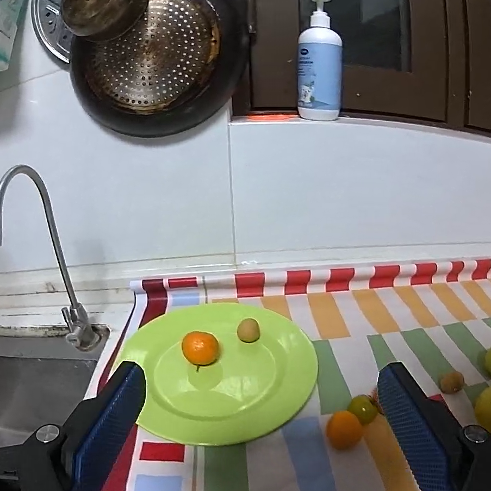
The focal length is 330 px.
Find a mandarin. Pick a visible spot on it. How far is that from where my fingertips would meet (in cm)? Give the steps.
Where the fingertips would meet: at (261, 363), depth ~ 13.1 cm
Mandarin: at (200, 347), depth ~ 34.3 cm
Ahead = object depth - fingertip depth = 34.3 - 13.1 = 21.2 cm
Right of the fingertips ~ -6.4 cm
Down from the fingertips ~ 4.0 cm
Total distance = sqrt(ahead**2 + right**2 + down**2) = sqrt(21.2**2 + (-6.4)**2 + 4.0**2) = 22.5 cm
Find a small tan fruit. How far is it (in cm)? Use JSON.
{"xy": [249, 329], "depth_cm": 38.6}
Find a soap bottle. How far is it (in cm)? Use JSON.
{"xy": [320, 64], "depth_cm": 37.0}
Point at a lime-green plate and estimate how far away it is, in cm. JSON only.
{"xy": [222, 396], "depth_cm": 32.0}
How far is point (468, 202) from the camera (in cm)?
47.5
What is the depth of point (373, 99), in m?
0.45
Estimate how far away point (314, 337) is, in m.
0.40
